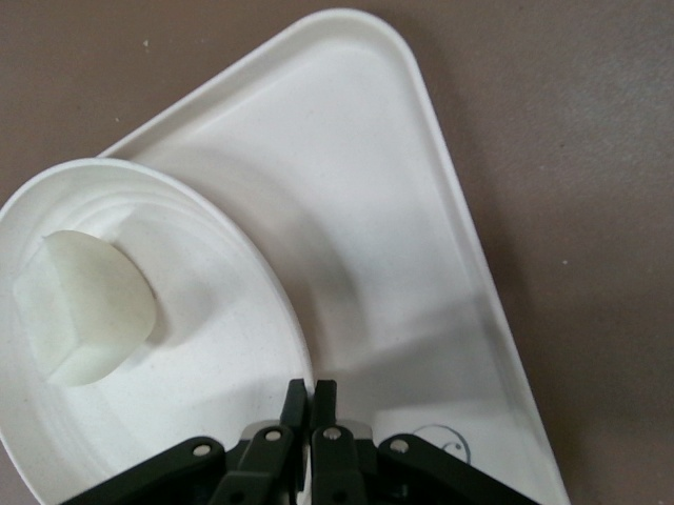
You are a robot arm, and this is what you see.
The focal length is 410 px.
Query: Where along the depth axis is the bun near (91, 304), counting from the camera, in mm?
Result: roughly 173 mm
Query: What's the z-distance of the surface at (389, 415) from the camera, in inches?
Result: roughly 6.3 in
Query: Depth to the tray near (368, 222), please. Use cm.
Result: roughly 15.3 cm
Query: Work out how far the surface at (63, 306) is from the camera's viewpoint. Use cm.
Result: roughly 16.9 cm
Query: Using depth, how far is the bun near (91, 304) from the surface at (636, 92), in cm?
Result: roughly 21.2 cm
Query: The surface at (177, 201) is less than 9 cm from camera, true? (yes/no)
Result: no
